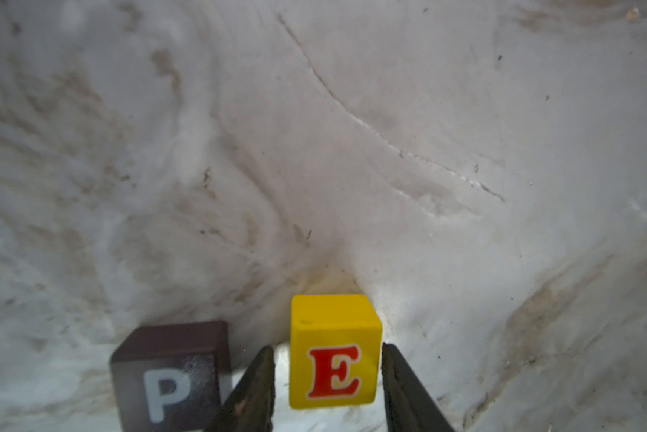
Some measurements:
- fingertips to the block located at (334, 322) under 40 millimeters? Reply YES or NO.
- YES
